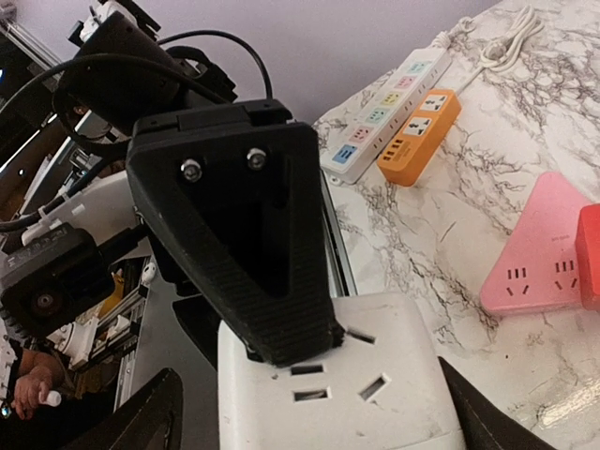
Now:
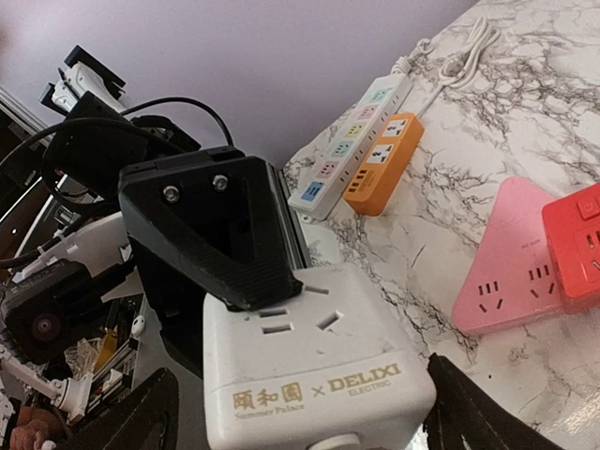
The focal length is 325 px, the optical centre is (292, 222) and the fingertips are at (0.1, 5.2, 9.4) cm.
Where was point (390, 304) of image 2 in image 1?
[417, 275]
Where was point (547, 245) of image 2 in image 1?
[576, 242]
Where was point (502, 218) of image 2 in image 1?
[535, 210]
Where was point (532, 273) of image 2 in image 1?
[558, 265]
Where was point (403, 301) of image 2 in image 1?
[430, 274]
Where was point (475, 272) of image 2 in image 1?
[506, 256]
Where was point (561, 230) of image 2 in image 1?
[596, 233]
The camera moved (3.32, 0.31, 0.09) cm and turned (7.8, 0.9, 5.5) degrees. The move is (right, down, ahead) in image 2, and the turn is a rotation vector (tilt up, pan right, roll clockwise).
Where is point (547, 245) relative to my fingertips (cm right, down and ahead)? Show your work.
In image 1: (576, 242)
Lens distortion: too large to triangulate
Depth by eye ≈ 17.2 cm
Right of the camera ≈ 17.3 cm
Down from the camera ≈ 1.5 cm
From the fingertips = (right, down, depth) - fingertips = (17.3, 1.5, 17.2) - (0.1, 5.2, 9.4) = (17.2, -3.7, 7.8) cm
If I closed now, would that point be between the fingertips? no
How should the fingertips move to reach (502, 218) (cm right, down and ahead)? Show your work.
In image 1: (535, 210)
Lens distortion: too large to triangulate
Depth by eye ≈ 22.3 cm
Right of the camera ≈ 16.8 cm
Down from the camera ≈ -0.3 cm
From the fingertips = (right, down, depth) - fingertips = (16.8, -0.3, 22.3) - (0.1, 5.2, 9.4) = (16.7, -5.5, 12.9) cm
If I closed now, would that point be between the fingertips? no
